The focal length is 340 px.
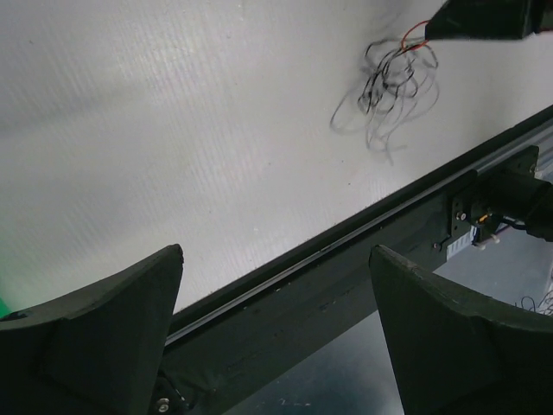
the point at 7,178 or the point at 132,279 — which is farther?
the point at 7,178

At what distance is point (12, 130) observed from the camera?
0.21 m

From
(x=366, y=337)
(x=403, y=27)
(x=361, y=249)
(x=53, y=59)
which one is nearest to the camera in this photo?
(x=53, y=59)

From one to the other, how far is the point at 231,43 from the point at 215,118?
2.18 inches

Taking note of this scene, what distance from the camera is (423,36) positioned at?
1.103ft

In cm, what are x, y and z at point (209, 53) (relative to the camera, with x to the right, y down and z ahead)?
(-5.0, -11.6, 24.5)

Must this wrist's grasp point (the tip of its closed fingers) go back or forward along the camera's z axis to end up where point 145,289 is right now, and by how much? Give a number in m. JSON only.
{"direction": "back", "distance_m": 0.041}

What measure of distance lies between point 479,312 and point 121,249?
0.26 m

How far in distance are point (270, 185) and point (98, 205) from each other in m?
0.14

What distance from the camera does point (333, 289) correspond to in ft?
1.34

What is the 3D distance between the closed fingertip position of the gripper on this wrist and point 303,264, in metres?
0.23

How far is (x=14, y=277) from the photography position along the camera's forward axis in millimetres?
238

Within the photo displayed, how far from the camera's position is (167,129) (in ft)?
0.82

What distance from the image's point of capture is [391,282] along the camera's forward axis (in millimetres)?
120

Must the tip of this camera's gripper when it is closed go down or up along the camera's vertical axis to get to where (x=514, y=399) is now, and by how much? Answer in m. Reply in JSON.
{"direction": "down", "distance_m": 0.017}

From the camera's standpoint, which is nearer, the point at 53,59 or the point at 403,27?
the point at 53,59

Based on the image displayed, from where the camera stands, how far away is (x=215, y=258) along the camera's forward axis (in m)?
0.32

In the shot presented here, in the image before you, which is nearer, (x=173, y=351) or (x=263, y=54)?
(x=263, y=54)

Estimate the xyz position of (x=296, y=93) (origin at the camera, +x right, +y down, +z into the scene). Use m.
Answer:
(0.016, -0.103, 0.292)

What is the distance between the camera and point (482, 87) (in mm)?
412

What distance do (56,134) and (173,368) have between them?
23.9cm

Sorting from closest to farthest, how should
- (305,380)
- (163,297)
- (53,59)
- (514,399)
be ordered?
(514,399)
(163,297)
(53,59)
(305,380)

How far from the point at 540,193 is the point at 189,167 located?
444 millimetres

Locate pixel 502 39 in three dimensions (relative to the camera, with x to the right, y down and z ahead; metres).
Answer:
(0.153, -0.119, 0.230)

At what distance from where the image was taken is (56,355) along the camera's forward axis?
66 millimetres

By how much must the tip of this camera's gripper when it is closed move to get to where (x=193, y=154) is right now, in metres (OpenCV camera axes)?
(-0.065, -0.063, 0.119)

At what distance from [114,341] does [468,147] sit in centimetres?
47.7
